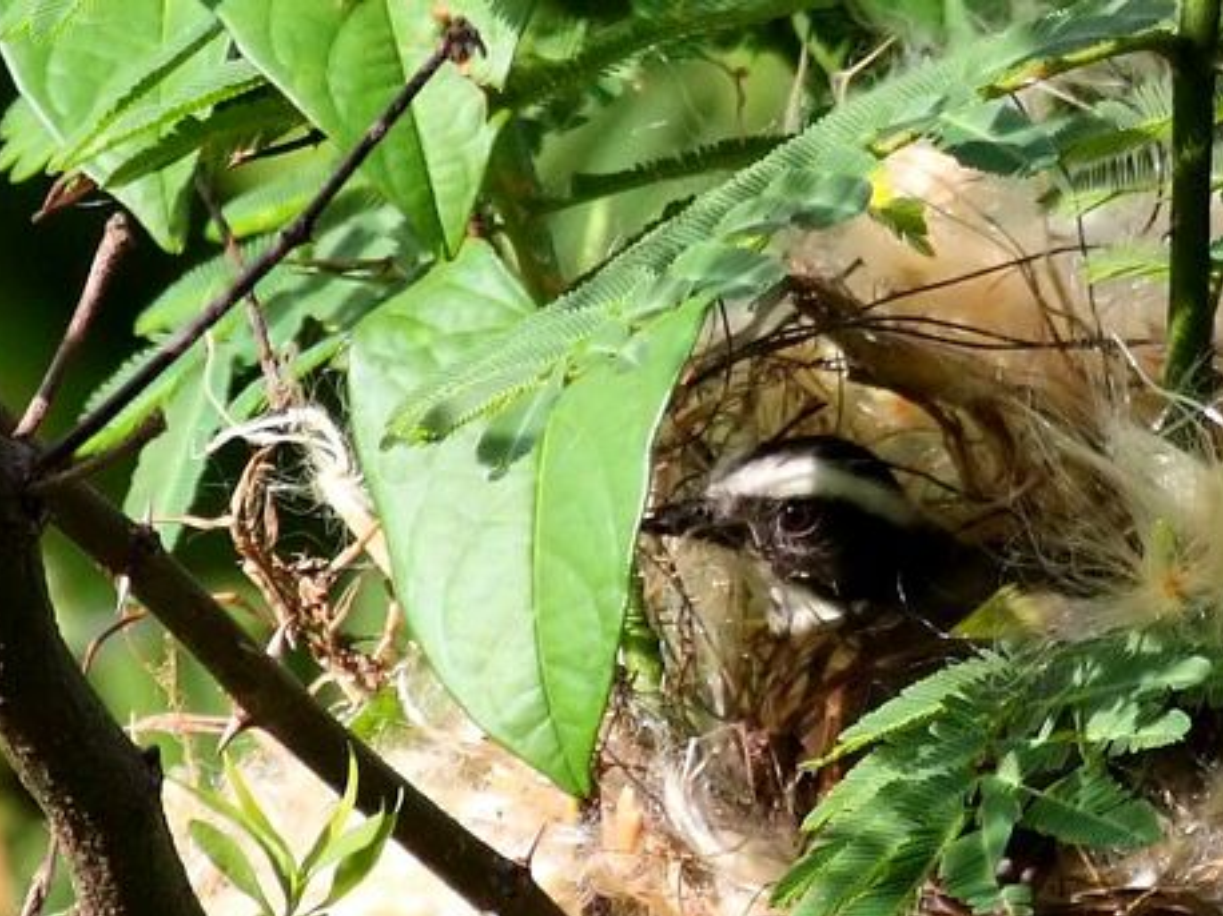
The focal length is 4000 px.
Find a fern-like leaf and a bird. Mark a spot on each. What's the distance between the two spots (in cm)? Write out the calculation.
Fern-like leaf: pixel (992, 783), depth ≈ 54.2 cm
Bird: pixel (826, 596), depth ≈ 64.5 cm
Difference in the image plane ≈ 4.0 cm
Depth difference = 64.5 - 54.2 = 10.3 cm
Straight-line distance = √(difference in the image plane² + depth difference²) = √(4.0² + 10.3²) = 11.0 cm
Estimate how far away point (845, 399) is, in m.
0.668
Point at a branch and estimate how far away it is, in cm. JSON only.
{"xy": [343, 751], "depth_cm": 54.2}
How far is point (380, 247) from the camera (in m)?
0.631
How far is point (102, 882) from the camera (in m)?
0.473
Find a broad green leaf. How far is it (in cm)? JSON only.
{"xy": [511, 514], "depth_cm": 52.6}
